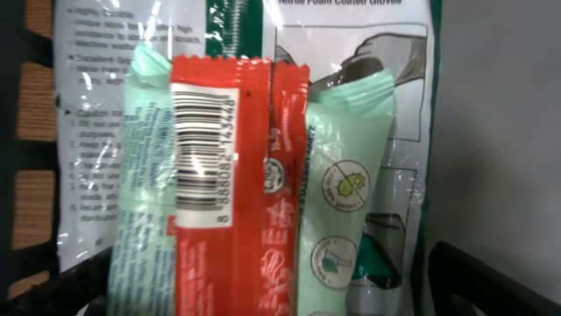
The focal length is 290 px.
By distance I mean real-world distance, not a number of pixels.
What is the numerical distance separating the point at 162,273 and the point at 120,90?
63 millimetres

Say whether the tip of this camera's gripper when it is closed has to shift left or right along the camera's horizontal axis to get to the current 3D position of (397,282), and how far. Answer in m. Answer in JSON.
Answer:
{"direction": "right", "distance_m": 0.036}

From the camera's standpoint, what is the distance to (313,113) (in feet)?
0.230

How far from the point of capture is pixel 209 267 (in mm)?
63

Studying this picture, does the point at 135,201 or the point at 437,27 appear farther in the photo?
the point at 437,27

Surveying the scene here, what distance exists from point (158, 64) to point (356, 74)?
0.203 feet

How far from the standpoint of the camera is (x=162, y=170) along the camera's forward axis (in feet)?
0.235

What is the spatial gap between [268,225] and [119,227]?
41 mm

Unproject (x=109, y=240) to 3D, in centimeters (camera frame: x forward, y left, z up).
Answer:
(9.3, 5.7, -2.7)

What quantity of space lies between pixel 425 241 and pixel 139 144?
96 mm

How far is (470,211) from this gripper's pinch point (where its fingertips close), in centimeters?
6.8

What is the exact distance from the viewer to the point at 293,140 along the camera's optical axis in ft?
0.218

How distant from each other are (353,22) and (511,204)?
0.265 feet

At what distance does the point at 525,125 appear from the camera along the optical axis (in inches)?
3.75

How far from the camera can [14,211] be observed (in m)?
0.091

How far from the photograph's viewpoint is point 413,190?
86 mm

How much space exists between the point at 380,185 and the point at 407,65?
3.8cm

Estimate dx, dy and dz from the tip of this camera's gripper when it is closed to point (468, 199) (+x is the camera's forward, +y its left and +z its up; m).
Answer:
(0.002, -0.065, 0.020)

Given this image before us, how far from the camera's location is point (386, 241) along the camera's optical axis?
0.277 ft

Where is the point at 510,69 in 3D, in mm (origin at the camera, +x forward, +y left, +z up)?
(96, -78, 30)

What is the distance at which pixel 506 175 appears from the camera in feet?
0.314

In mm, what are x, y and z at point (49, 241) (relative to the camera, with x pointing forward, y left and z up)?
(99, 81, -29)

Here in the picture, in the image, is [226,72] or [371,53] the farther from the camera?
[371,53]

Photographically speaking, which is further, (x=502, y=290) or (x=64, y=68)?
(x=64, y=68)
